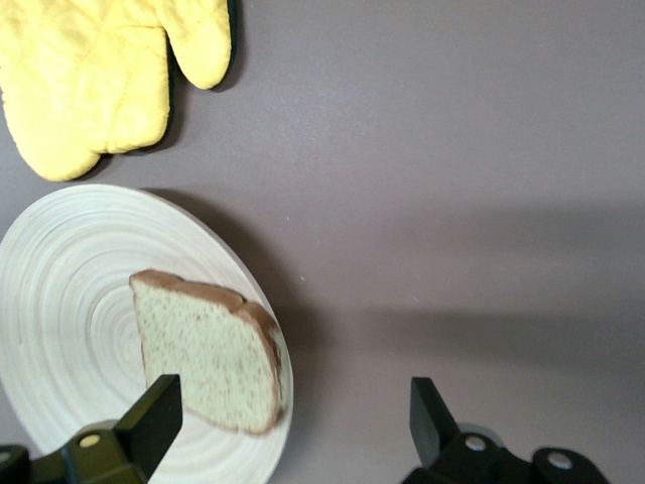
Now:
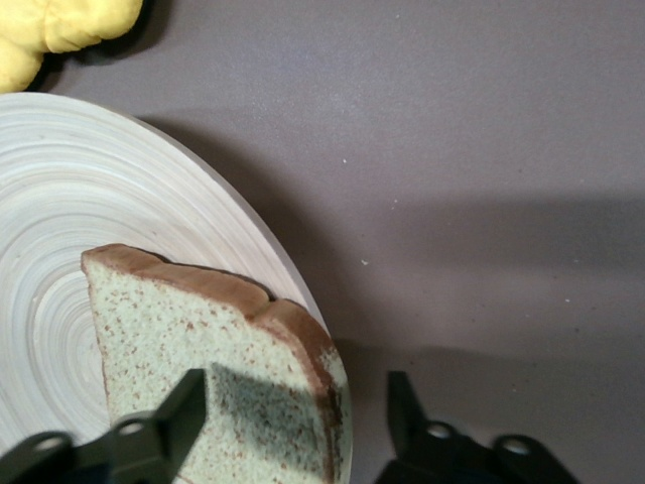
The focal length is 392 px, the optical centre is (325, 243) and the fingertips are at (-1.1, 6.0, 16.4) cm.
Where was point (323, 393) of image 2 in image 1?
[270, 350]
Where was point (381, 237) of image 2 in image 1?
[310, 263]
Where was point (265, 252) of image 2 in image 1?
[239, 275]
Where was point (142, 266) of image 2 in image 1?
[169, 283]
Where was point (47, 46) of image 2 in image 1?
[108, 151]
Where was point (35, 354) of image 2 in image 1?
[91, 342]
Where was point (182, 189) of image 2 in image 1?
[192, 239]
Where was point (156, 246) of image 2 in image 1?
[175, 270]
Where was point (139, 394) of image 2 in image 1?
[166, 363]
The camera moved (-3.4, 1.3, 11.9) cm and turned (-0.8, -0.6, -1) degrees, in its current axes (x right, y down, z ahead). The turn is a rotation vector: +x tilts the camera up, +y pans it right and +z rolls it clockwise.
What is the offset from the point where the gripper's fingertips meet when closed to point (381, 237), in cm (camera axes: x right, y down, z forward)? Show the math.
Match in image 1: (310, 263)
Lens distortion: small
Without the rotation = (310, 263) rotated by (0.8, 0.6, 1) degrees = (314, 257)
Disparity in x = 314 - 381 = -67 px
Pixels from centre = 314 - 325 = -11 px
Depth = (focal length × move right - pixels from centre × move ahead) / disparity = (392 × (-3.4) - (-11) × 11.9) / (-67) = (-1332.8 - (-130.9)) / (-67) = -1201.9 / (-67) = 17.9 cm
Right of the camera = (x - centre x) × depth / focal length = (381 - 325) × 17.9 / 392 = 2.6 cm
Down from the camera = (y - centre y) × depth / focal length = (237 - 243) × 17.9 / 392 = -0.3 cm
From the fingertips = (right, down, depth) - fingertips = (2.6, -0.3, 17.9) - (-1.1, 6.0, 16.4) = (3.7, -6.3, 1.5) cm
Between the fingers? no
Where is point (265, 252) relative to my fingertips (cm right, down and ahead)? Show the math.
Match in image 1: (239, 275)
Lens distortion: small, but the parallax is too slight for a reliable depth
Depth ≈ 14.4 cm
Right of the camera = (x - centre x) × depth / focal length = (265 - 325) × 14.4 / 392 = -2.2 cm
Down from the camera = (y - centre y) × depth / focal length = (252 - 243) × 14.4 / 392 = 0.3 cm
From the fingertips = (right, down, depth) - fingertips = (-2.2, 0.3, 14.4) - (-1.1, 6.0, 16.4) = (-1.1, -5.7, -2.0) cm
Between the fingers? no
